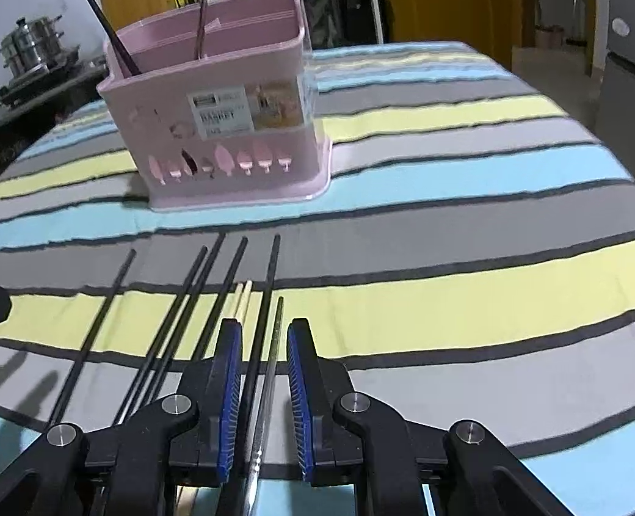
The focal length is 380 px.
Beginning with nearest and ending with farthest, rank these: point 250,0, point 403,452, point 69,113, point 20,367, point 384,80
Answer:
1. point 403,452
2. point 20,367
3. point 250,0
4. point 384,80
5. point 69,113

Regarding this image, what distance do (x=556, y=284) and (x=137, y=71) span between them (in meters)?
0.313

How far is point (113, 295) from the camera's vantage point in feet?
0.719

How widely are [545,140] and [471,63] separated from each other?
8.39 inches

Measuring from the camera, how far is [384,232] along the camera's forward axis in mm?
225

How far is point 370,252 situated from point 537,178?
0.138 meters

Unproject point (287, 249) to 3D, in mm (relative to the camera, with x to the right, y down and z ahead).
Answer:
(-18, -5, 228)

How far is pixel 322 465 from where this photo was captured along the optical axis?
0.068 meters

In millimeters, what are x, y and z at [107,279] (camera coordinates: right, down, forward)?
(-143, 17, 229)

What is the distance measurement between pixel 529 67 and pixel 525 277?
2885 mm

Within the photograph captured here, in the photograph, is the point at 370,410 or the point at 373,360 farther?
the point at 373,360

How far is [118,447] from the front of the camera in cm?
6.5

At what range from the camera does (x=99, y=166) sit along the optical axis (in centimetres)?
35.2

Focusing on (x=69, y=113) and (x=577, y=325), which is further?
(x=69, y=113)

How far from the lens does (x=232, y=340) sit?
107 millimetres

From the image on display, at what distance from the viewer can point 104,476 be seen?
61mm

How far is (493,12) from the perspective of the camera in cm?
149.1

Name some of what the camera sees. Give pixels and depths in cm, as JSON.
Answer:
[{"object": "pink utensil basket", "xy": [228, 133], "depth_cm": 23.0}, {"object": "black chopstick", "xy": [264, 312], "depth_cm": 19.8}, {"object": "metal chopstick", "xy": [273, 345], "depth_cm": 18.3}]
